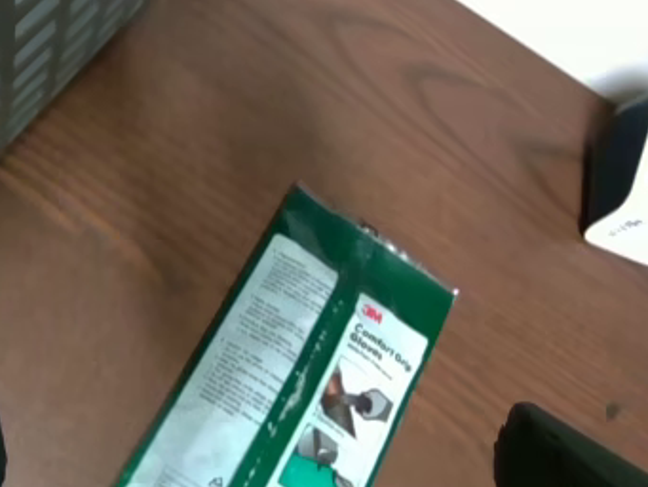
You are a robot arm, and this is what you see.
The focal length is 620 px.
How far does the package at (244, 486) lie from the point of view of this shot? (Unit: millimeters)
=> approx. 353 mm
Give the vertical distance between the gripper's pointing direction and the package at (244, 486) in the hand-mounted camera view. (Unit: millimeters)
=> 221 mm down
